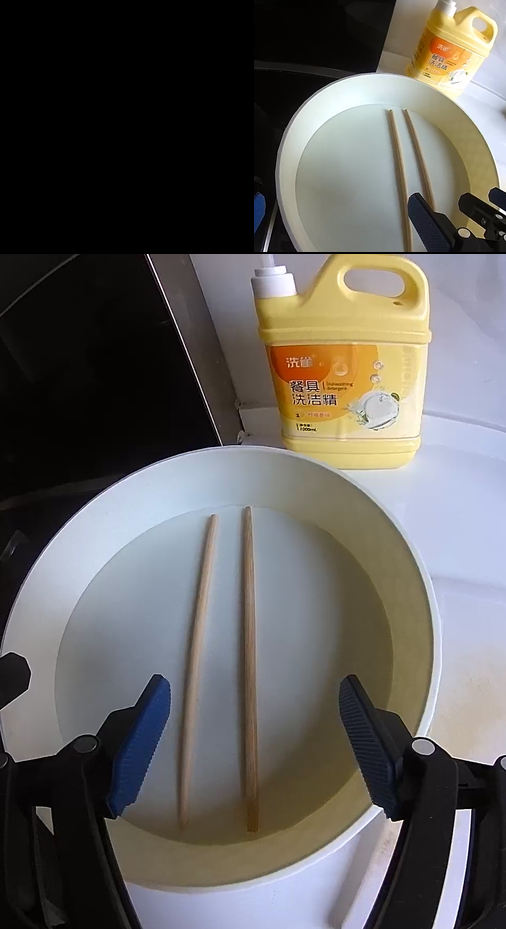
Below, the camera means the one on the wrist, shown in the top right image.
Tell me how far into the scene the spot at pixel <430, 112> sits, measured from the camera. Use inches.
11.8 inches from the camera.
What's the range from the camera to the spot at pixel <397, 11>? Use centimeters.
Around 32.1 centimeters.
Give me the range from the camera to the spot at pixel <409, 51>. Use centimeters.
Somewhere near 39.5 centimeters.
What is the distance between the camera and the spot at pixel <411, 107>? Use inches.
I'd say 11.9 inches.
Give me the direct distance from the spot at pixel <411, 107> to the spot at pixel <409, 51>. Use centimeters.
Straight line: 16.8 centimeters.
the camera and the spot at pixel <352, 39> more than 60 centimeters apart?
no
